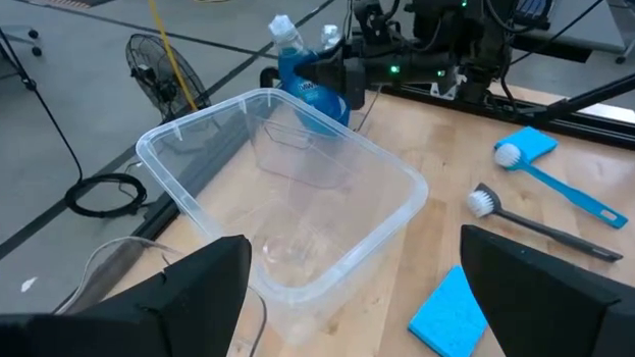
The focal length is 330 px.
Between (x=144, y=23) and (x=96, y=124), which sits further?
(x=144, y=23)

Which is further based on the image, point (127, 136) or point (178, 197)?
point (127, 136)

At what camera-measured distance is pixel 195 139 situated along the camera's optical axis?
384mm

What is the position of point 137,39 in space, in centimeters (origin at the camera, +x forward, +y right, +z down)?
(161.2, -88.0, -67.9)

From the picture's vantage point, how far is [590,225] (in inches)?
18.57

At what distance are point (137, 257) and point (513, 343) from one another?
422 mm

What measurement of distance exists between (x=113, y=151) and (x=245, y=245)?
2.105 m

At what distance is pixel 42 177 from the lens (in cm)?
169.0

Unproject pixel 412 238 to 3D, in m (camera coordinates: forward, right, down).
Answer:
(0.444, 0.128, 0.081)

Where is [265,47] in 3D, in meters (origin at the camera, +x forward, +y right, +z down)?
(2.994, -0.470, -1.185)

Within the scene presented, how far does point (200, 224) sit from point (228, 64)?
2.701 meters

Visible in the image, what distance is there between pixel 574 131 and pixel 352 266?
0.642 metres

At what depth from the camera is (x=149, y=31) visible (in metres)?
3.177

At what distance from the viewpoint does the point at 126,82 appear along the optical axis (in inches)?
96.90

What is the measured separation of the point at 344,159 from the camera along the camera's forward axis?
38.1cm

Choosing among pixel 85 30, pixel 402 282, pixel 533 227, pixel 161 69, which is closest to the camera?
pixel 402 282

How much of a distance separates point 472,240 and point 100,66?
3.207 m

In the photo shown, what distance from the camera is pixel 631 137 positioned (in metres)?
0.623

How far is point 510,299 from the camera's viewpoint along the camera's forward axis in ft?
0.265

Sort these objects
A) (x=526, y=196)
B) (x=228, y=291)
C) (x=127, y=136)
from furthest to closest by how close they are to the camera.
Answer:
(x=127, y=136) → (x=526, y=196) → (x=228, y=291)

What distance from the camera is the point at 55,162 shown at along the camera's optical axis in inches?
70.01

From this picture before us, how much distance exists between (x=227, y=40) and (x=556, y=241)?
10.461ft
